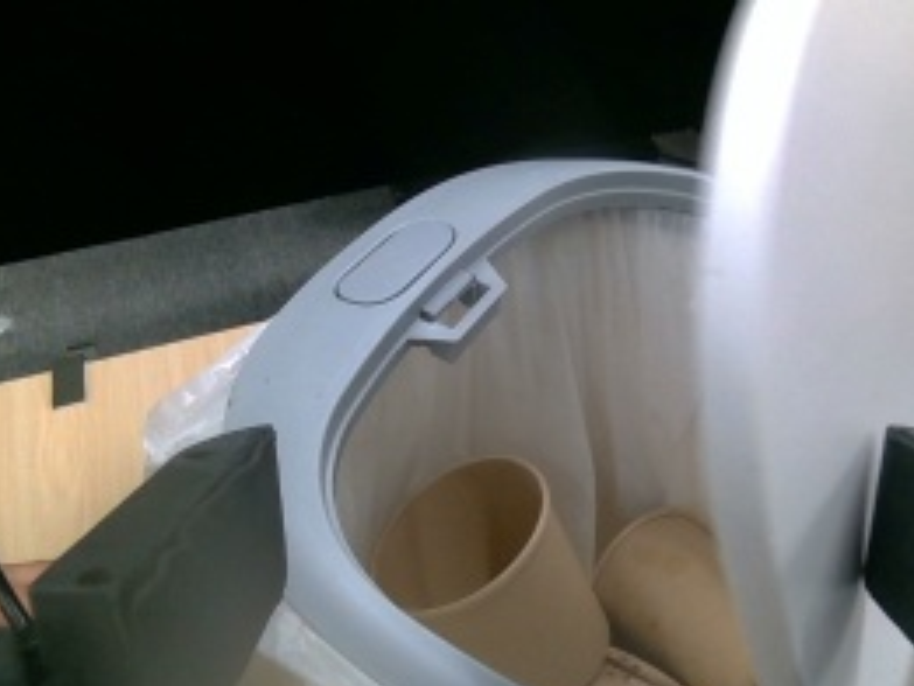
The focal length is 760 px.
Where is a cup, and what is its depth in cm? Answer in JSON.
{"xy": [509, 593], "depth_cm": 25.8}
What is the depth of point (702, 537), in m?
0.33
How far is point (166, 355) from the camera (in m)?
0.53
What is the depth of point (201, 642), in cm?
7.6
